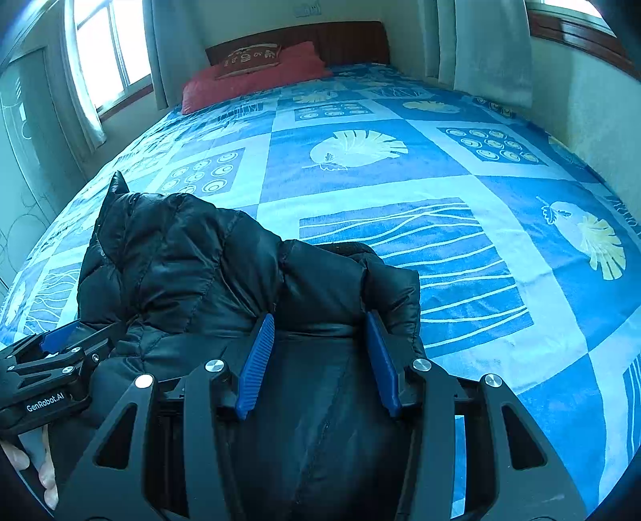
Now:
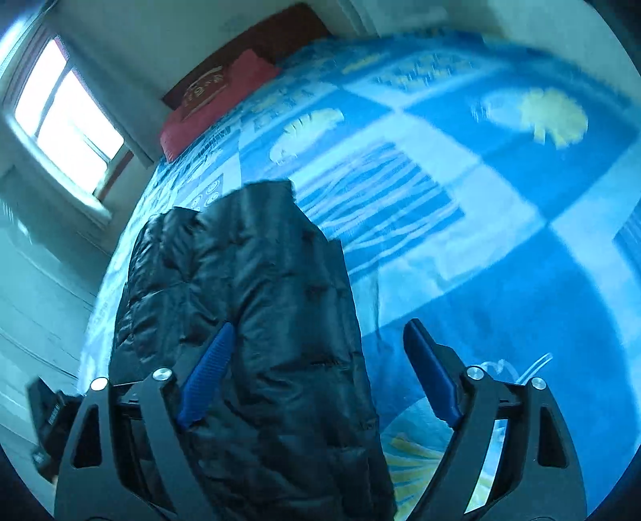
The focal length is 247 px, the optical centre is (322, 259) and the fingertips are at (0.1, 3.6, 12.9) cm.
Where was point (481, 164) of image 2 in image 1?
[550, 275]
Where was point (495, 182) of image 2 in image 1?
[561, 299]
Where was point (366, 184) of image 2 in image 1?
[437, 244]
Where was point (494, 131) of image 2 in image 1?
[560, 242]
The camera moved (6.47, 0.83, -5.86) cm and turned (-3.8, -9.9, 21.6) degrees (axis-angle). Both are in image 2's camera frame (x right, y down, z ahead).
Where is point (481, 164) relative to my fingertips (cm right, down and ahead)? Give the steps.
Match in image 1: (550, 275)
Lens distortion: too large to triangulate
Depth ≈ 15.7 cm
Right of the camera ≈ 12.8 cm
Down from the camera ≈ -7.6 cm
From the fingertips = (right, down, depth) - fingertips = (12.8, -7.6, 15.7) - (0.1, 3.6, 12.9) = (12.7, -11.2, 2.8) cm
Between the fingers? no
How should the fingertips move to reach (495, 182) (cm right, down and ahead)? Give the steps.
Match in image 1: (561, 299)
Lens distortion: too large to triangulate
Depth ≈ 14.3 cm
Right of the camera ≈ 12.9 cm
Down from the camera ≈ -5.7 cm
From the fingertips = (right, down, depth) - fingertips = (12.9, -5.7, 14.3) - (0.1, 3.6, 12.9) = (12.8, -9.3, 1.4) cm
Between the fingers? no
